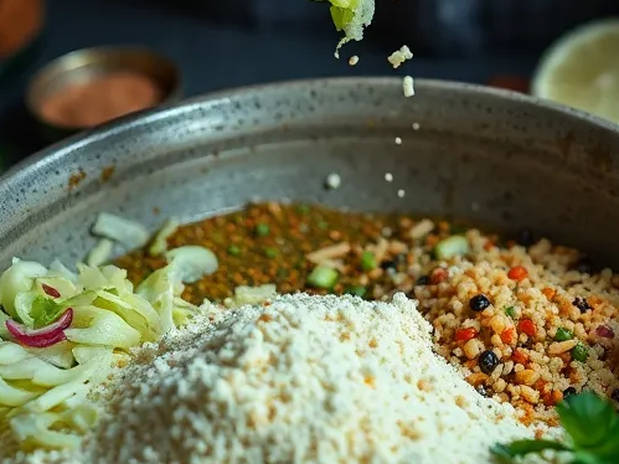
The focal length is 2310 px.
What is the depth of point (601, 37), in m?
1.012
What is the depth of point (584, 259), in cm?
83.9
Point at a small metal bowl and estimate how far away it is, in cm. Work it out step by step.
Pixel: (91, 71)
Edge pixels: (22, 98), (171, 62)
Span in pixels = sqrt((171 - 22)**2 + (98 - 62)**2) = 153 px
Physical span ~ 6.7 cm
Distance = focal length * physical span / span in pixels = 2310 * 6.7 / 153 = 101.2 cm
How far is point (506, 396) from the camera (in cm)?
77.6
